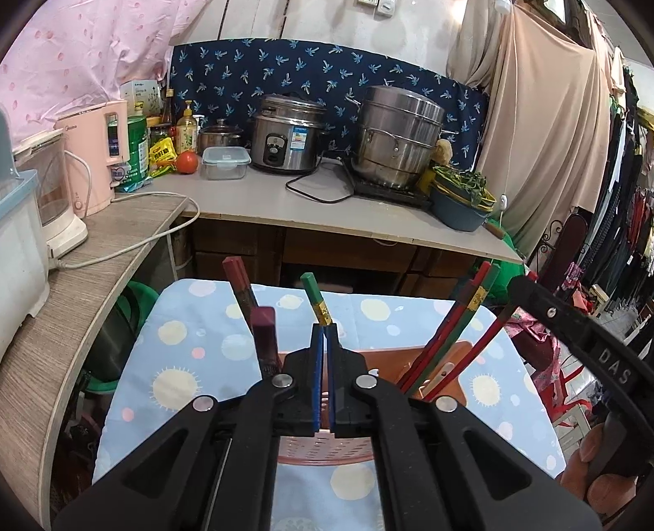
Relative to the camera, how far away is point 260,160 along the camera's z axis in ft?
2.508

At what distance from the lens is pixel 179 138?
0.734 meters

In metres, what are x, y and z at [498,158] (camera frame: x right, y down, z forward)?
(0.782, -0.484, 0.897)

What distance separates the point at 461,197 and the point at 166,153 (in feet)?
3.166

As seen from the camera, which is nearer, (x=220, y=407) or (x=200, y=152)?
(x=220, y=407)

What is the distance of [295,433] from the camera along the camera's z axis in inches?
2.56

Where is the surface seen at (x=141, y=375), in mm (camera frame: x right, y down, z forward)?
(-244, 146, 248)

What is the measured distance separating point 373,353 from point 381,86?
0.772 metres

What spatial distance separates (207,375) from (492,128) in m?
1.302

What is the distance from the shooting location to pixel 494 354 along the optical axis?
38.8 cm

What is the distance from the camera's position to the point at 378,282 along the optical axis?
102.7 centimetres

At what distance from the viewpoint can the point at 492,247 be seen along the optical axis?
738 millimetres

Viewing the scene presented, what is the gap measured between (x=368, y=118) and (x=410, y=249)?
44.0cm

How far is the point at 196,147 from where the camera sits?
834 mm

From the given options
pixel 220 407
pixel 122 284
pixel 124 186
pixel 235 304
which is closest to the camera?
pixel 220 407

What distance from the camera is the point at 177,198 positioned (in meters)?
0.507

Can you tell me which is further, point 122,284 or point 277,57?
point 277,57

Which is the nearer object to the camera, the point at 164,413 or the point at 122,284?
the point at 164,413

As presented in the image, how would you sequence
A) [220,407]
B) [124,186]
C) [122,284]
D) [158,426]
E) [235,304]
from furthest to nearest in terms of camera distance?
[124,186], [235,304], [122,284], [158,426], [220,407]

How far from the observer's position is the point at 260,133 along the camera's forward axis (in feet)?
2.381

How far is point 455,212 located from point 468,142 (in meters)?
0.492

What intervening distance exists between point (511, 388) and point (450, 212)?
57.0 cm

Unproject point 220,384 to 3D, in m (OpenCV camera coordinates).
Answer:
(-0.134, 0.149, 0.277)
